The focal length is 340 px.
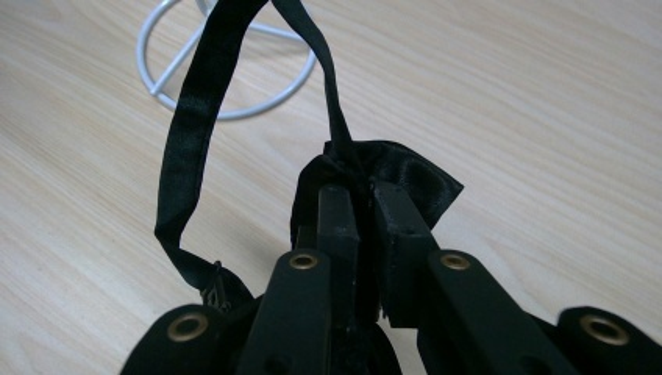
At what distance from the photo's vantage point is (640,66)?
0.861 ft

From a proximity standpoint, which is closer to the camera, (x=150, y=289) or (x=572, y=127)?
(x=150, y=289)

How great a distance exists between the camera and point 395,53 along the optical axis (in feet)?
0.858

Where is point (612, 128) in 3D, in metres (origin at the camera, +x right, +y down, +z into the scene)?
(0.203, -0.042, 0.242)

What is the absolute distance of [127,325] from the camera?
0.623 feet

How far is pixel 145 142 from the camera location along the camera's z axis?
9.07 inches

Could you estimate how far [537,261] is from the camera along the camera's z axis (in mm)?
208

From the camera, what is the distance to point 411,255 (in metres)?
0.074

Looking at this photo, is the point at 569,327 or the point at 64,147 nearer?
the point at 569,327

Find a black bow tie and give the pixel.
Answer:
(406, 183)

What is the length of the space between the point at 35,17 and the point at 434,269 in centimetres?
35.6

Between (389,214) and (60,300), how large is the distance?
212 mm

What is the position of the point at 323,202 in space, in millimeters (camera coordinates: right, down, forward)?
(-2, 4, 94)

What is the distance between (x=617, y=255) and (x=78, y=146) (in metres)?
0.358

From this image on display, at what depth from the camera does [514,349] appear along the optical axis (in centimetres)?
4.9

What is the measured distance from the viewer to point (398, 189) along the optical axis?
3.89 inches

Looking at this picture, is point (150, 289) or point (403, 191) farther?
point (150, 289)

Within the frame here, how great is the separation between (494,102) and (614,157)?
0.089 m
